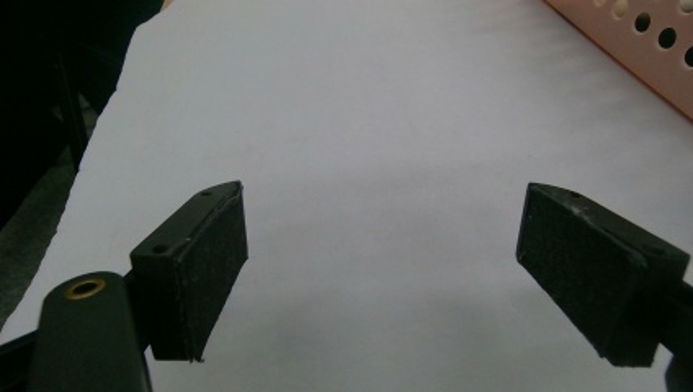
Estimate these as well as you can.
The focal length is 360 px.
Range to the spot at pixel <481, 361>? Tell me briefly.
The spot at pixel <481, 361> appears at a camera distance of 11.4 cm.
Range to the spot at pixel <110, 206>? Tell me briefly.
The spot at pixel <110, 206> appears at a camera distance of 16.1 cm.
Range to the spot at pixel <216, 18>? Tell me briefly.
The spot at pixel <216, 18> appears at a camera distance of 26.4 cm.
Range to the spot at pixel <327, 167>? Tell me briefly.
The spot at pixel <327, 167> appears at a camera distance of 17.1 cm.
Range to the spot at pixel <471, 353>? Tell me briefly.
The spot at pixel <471, 353> appears at a camera distance of 11.5 cm.
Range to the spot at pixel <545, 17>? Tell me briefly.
The spot at pixel <545, 17> appears at a camera distance of 23.8 cm.
